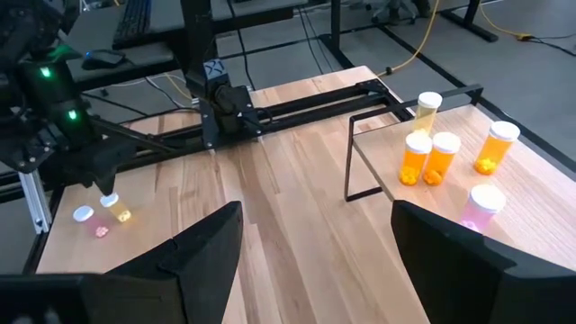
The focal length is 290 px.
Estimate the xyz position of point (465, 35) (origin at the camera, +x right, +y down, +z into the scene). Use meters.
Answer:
(1.619, -1.196, 2.739)

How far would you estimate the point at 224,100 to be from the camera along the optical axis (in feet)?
1.854

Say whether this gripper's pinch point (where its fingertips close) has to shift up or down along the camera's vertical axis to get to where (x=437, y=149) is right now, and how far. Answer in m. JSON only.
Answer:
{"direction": "up", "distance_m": 0.031}

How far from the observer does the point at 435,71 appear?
235.1cm

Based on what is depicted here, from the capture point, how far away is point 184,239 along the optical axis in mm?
73

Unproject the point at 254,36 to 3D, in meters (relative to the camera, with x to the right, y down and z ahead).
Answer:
(-0.424, -1.332, 3.091)

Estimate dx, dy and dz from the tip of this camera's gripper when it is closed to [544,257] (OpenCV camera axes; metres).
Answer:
(0.223, 0.071, 0.161)

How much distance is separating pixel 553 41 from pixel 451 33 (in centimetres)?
80.0

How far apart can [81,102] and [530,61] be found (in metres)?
3.026

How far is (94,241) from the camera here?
1.617 ft

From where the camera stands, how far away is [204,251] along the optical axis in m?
0.069

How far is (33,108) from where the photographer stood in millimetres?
347

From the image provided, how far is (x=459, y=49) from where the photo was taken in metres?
2.566

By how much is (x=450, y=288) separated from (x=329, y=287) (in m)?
0.367

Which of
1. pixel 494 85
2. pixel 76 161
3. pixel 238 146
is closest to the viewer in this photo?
pixel 76 161

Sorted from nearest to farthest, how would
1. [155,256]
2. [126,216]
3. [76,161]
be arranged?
[155,256] < [76,161] < [126,216]

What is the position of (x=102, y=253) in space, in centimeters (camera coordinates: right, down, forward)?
(-31.6, 15.0, 47.6)

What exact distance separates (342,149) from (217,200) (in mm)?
266

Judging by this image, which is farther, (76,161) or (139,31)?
(139,31)

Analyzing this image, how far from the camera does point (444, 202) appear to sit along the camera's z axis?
0.320 metres

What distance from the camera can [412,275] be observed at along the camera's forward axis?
92 mm

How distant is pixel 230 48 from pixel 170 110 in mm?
2344

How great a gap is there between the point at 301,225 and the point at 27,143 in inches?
14.88

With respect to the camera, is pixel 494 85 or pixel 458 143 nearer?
pixel 458 143

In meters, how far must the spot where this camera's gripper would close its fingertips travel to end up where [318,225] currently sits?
0.384

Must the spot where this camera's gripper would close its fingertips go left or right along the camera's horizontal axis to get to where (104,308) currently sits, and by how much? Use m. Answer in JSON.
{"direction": "left", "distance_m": 0.036}
